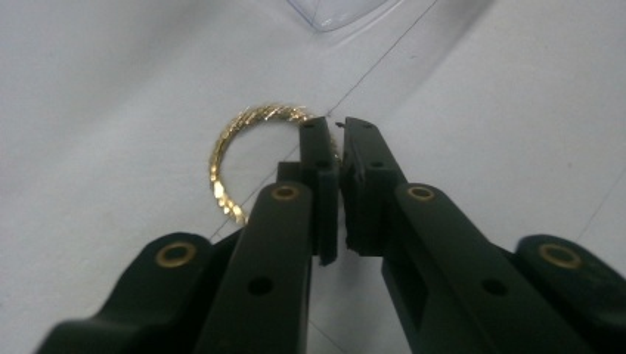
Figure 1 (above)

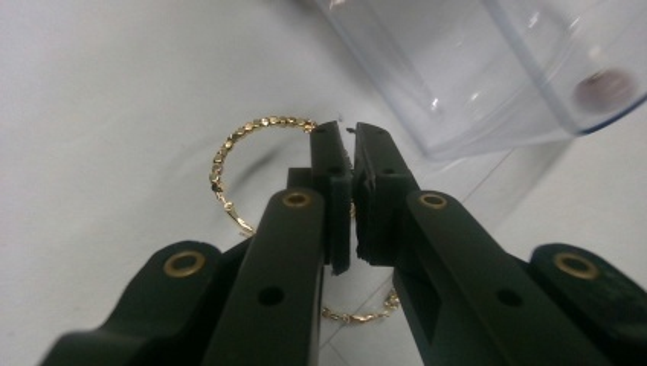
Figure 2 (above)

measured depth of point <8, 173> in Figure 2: 106mm
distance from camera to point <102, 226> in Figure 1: 102mm
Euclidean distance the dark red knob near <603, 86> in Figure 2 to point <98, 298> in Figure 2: 219mm
